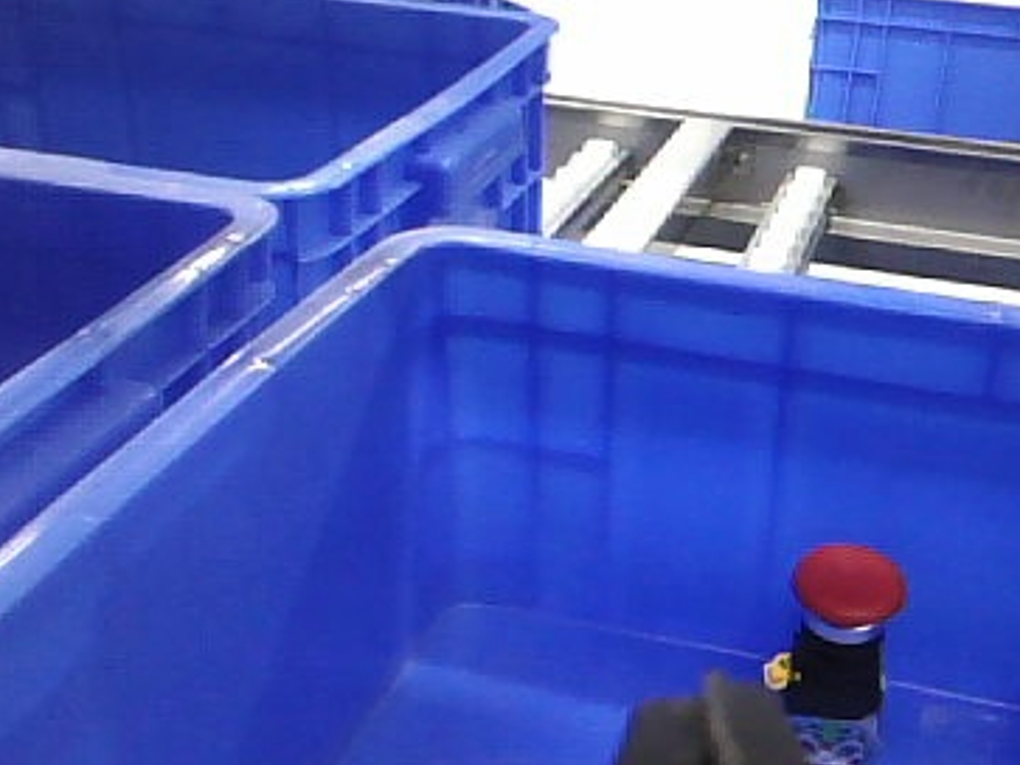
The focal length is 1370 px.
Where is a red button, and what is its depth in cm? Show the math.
Location: (852, 589)
Edges: (793, 586), (906, 586)
Size in pixels = 906 − 793 = 113 px
Real size ≈ 3.7 cm
Distance from the camera = focal length × real size ÷ size in pixels = 1370 × 3.7 ÷ 113 = 44.9 cm
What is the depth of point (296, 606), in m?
0.422
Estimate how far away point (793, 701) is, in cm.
46.6
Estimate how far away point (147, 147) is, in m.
0.843
